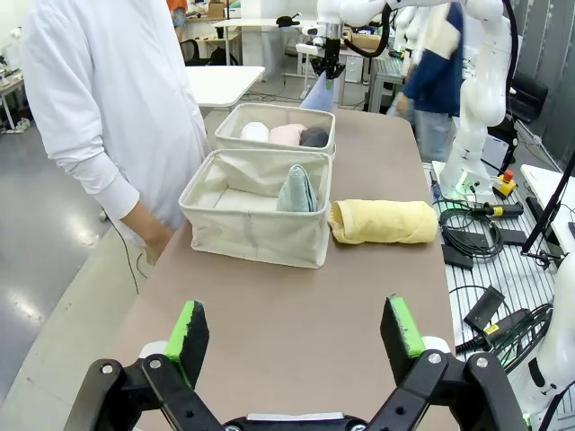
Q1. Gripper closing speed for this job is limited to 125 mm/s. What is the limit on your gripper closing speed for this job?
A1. My gripper closing speed is limited to 125 mm/s.

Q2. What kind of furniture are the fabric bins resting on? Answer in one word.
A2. Table

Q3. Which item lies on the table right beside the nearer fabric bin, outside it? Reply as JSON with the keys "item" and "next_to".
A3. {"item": "rolled yellow towel", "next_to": "nearer fabric bin"}

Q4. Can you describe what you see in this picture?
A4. Two cream fabric bins holding soft rolled items sit on a brown tabletop with a yellow towel roll alongside, while a person in white stands to the left, white robot arms are on the right, and your black gripper fingers with green pads are in the foreground.

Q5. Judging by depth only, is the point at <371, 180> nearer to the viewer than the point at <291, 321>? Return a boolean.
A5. False

